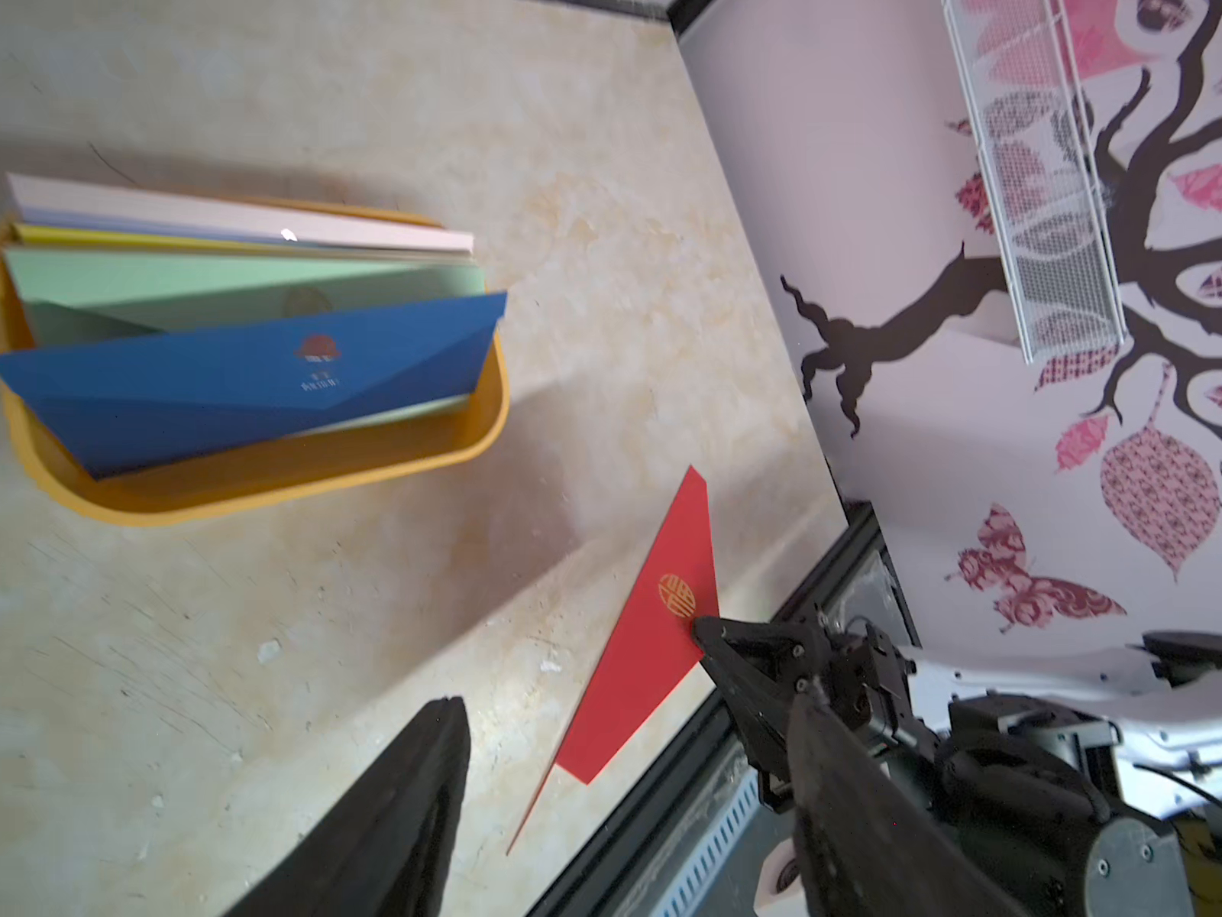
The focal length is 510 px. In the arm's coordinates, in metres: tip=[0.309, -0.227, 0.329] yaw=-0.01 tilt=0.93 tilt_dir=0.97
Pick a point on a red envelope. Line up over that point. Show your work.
Red envelope: at (639, 659)
Going straight down, the gripper lands at: (329, 626)
Offset right in the image ~ 0.114 m
Offset up in the image ~ -0.010 m
Image right, in the arm's axes = (cos(yaw), sin(yaw)) = (cos(-0.01), sin(-0.01)) = (1.000, -0.010)
Image up, in the arm's axes = (-sin(yaw), cos(yaw)) = (0.010, 1.000)
Move = offset right * image right + offset up * image up = 0.114 * (1.000, -0.010) + (-0.010) * (0.010, 1.000) = (0.114, -0.011) m
Goal = tip + move = (0.309, -0.227) + (0.114, -0.011) = (0.423, -0.238) m
Length of the move = sqrt(0.114**2 + (-0.011)**2) = 0.115 m
Lined up already (within 0.02 m)? 0.115 >= 0.02, so no
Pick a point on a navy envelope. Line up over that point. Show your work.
Navy envelope: at (234, 387)
Going straight down, the gripper lands at: (329, 626)
Offset right in the image ~ -0.070 m
Offset up in the image ~ 0.113 m
Image right, in the arm's axes = (cos(yaw), sin(yaw)) = (cos(-0.01), sin(-0.01)) = (1.000, -0.010)
Image up, in the arm's axes = (-sin(yaw), cos(yaw)) = (0.010, 1.000)
Move = offset right * image right + offset up * image up = -0.070 * (1.000, -0.010) + 0.113 * (0.010, 1.000) = (-0.069, 0.114) m
Goal = tip + move = (0.309, -0.227) + (-0.069, 0.114) = (0.240, -0.113) m
Length of the move = sqrt((-0.069)**2 + 0.114**2) = 0.133 m
Lined up already (within 0.02 m)? 0.133 >= 0.02, so no
